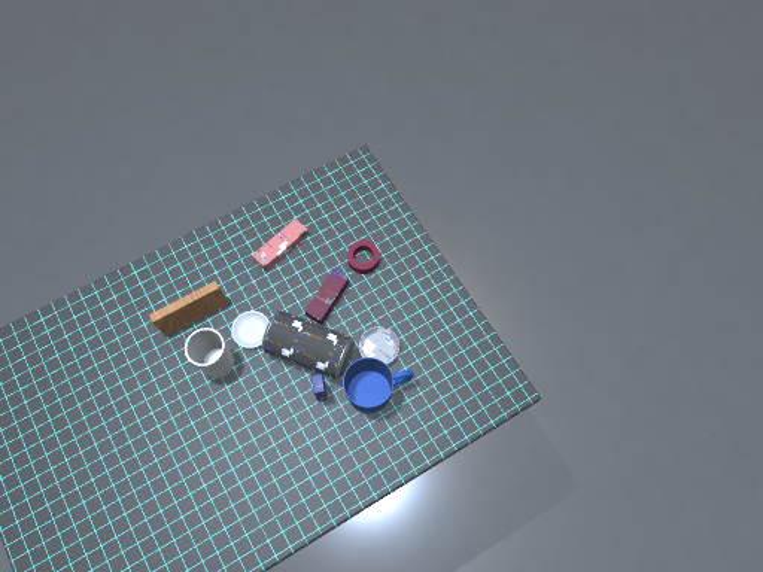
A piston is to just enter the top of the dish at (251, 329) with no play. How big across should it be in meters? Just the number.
0.05
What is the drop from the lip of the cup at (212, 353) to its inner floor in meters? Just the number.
0.08
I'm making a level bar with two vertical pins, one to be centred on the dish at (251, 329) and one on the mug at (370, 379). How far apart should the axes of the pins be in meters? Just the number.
0.20
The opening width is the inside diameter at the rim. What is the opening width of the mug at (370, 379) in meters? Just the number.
0.07
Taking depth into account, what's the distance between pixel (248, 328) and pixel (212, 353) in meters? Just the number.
0.06
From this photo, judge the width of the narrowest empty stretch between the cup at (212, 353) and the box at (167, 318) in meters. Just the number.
0.05
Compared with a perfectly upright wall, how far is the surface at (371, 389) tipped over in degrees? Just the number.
90
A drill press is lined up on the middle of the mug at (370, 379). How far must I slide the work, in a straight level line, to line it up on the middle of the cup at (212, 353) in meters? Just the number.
0.23
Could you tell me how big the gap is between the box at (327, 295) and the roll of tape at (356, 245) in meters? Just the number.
0.02
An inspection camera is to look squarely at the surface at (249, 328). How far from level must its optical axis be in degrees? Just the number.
89
